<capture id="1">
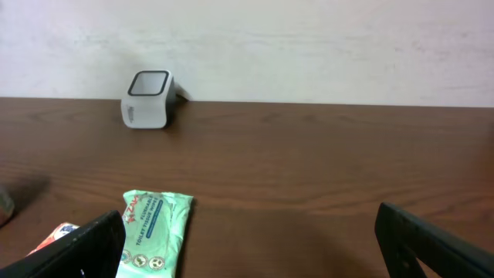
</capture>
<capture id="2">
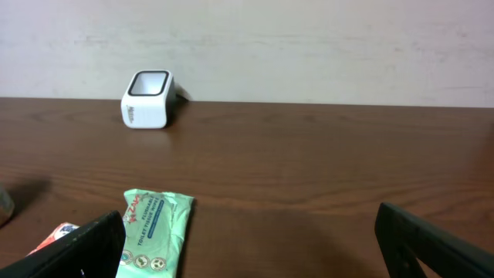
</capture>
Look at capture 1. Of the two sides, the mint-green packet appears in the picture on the left.
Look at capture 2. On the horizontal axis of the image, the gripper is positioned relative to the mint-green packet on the right.
